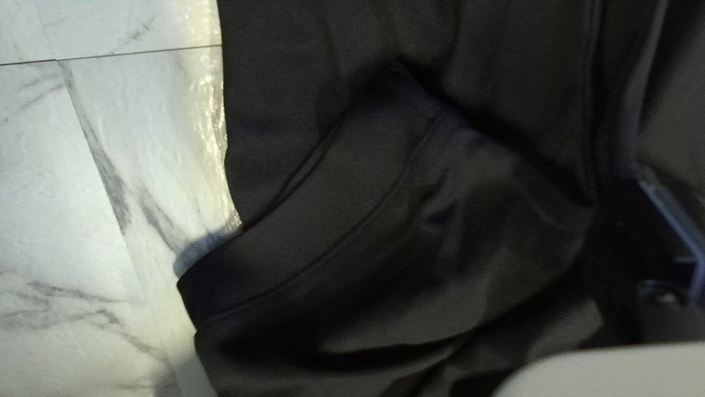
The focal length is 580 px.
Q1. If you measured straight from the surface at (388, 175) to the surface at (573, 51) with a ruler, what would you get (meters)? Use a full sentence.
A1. As the crow flies, the surface at (388, 175) to the surface at (573, 51) is 0.08 meters.

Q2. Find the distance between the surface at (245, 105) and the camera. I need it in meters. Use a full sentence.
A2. In camera coordinates, the surface at (245, 105) has a depth of 0.22 meters.

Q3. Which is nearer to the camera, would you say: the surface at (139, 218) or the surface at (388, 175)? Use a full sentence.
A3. Measured from the camera, the closer of the surface at (139, 218) and the surface at (388, 175) is the surface at (388, 175).

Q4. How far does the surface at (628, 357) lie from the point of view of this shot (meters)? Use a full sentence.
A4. As far as I can tell, the surface at (628, 357) is 0.07 meters from the camera.

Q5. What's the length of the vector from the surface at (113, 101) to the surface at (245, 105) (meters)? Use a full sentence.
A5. In the real scene, the surface at (113, 101) and the surface at (245, 105) are separated by 0.06 meters, point to point.

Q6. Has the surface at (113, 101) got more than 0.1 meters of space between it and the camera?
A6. Yes.

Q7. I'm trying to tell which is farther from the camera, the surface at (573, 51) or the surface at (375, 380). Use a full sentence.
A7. Out of the surface at (573, 51) and the surface at (375, 380), the one further from the camera is the surface at (375, 380).

